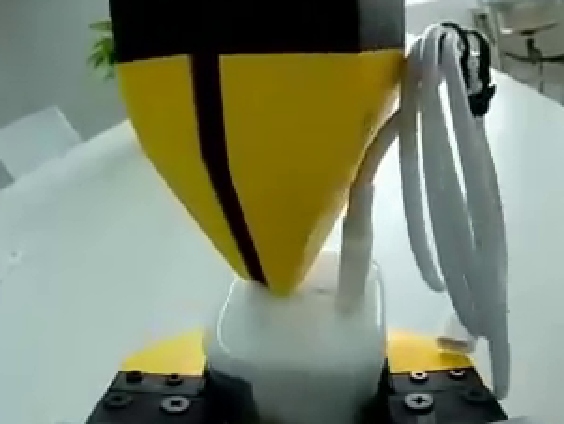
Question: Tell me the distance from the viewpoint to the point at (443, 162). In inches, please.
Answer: Around 2.7 in.

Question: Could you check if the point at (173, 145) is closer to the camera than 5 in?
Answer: yes

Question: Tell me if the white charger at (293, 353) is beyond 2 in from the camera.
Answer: yes

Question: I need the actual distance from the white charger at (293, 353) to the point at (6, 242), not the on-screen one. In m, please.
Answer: My estimate is 0.518 m.

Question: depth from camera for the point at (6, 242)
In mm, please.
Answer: Looks like 440 mm.

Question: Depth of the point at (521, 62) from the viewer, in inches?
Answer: That's 68.7 in.

